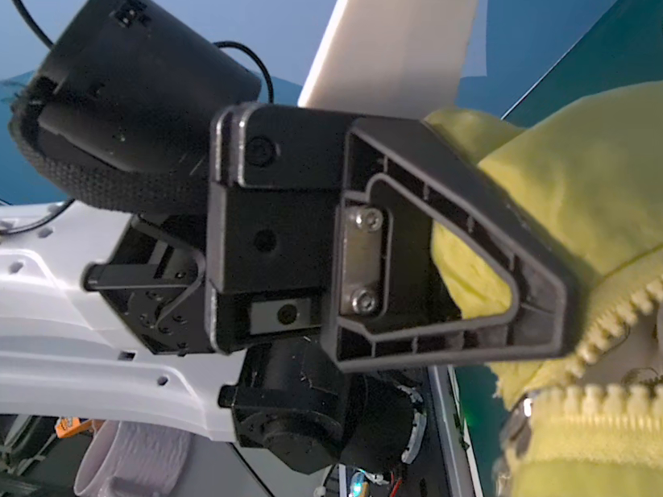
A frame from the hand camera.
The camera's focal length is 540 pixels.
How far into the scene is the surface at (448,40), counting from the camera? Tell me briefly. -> Estimated at 0.160 m.
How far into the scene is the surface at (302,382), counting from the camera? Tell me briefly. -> Estimated at 0.376 m.
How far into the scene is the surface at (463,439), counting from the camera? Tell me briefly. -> Estimated at 0.407 m.
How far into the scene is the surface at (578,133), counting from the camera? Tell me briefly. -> Estimated at 0.121 m.
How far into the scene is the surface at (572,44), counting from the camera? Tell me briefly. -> Estimated at 0.546 m.
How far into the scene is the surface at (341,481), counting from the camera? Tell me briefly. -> Estimated at 0.507 m.
